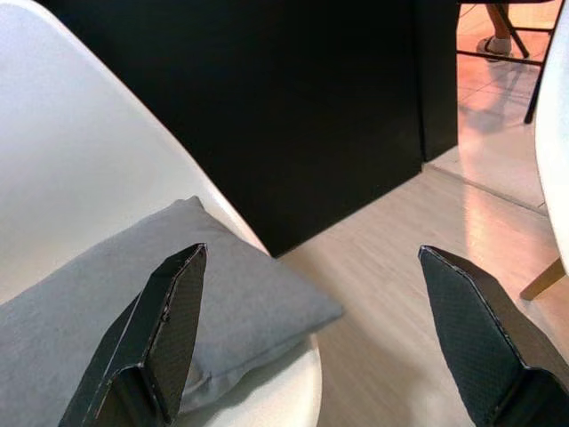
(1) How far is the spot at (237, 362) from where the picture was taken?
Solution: 0.273 metres.
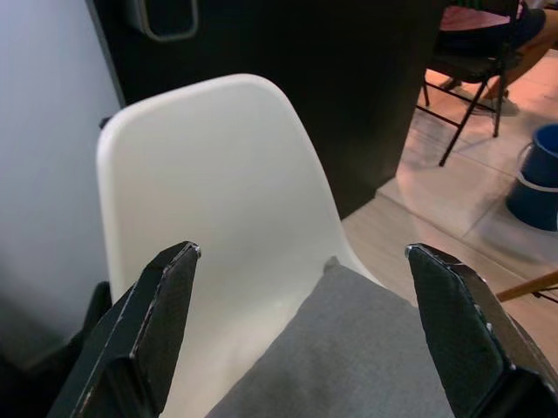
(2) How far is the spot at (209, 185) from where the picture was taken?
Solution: 0.396 metres.
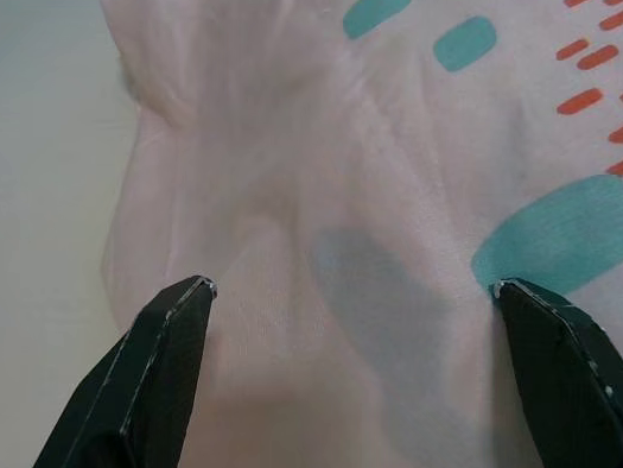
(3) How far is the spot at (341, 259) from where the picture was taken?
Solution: 0.127 metres.
